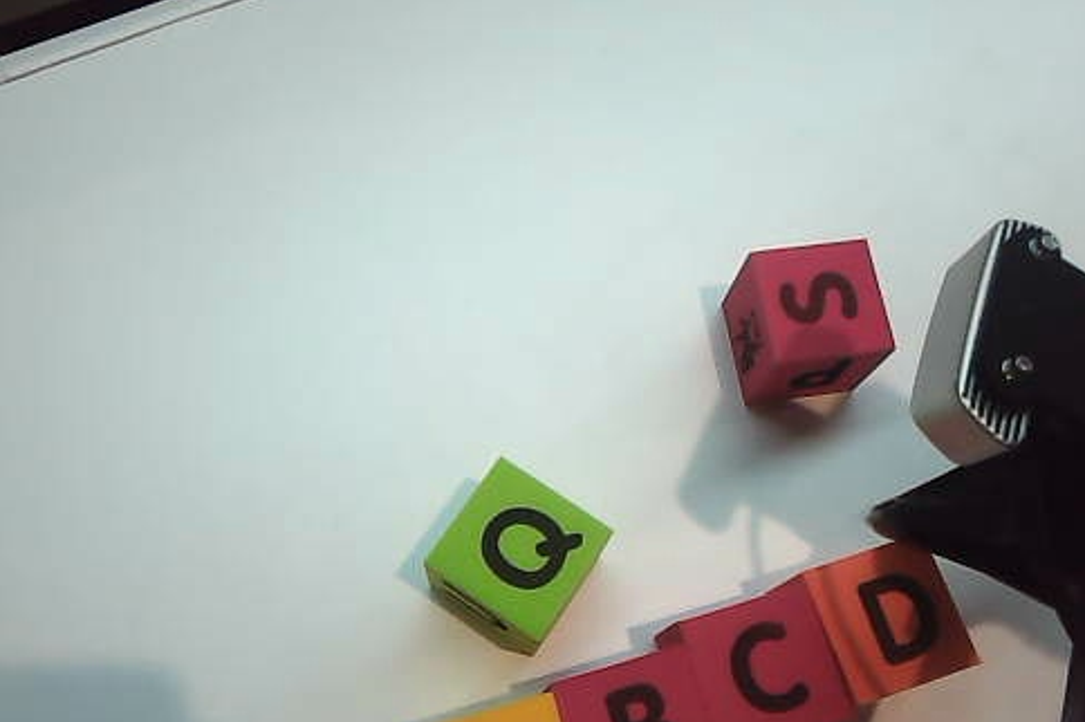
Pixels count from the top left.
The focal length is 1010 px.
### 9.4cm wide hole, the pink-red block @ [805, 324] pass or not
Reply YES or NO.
YES

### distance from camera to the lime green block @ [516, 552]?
37.1cm

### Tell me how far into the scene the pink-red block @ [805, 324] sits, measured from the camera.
40.8cm

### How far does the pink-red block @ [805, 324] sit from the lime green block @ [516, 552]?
14.8cm

